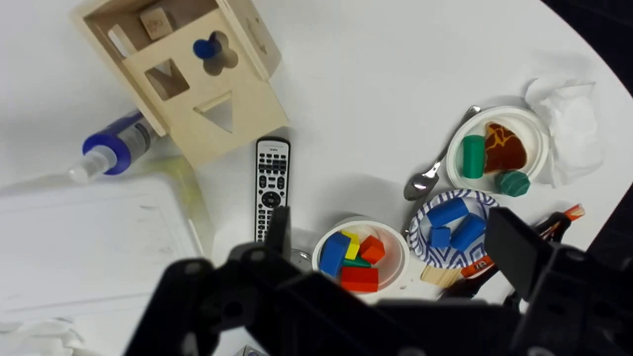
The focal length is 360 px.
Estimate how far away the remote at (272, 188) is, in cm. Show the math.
True span ≈ 5.3 cm
Edge pixels: (253, 188), (288, 189)
Span in the image = √((288 - 253)² + (189 - 188)²) = 35 px
Distance from the camera = focal length × true span / span in the image = 360 × 5.3 / 35 = 54.5 cm
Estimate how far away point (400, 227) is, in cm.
61.6
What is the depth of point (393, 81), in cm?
51.0
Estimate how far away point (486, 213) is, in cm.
58.8
